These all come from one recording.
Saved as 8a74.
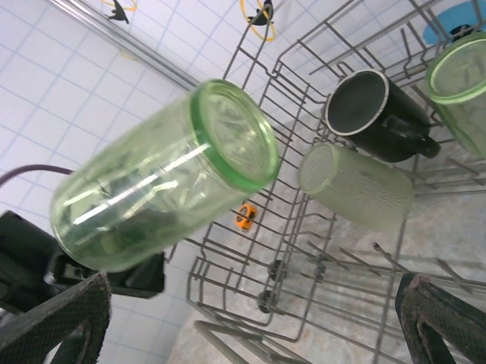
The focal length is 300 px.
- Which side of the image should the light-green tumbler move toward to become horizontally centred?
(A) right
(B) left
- (A) right
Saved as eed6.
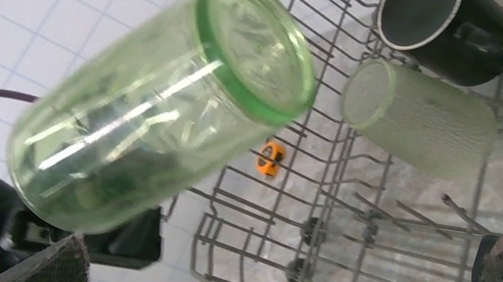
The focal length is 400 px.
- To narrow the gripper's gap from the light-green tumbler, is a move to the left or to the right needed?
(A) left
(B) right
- (A) left
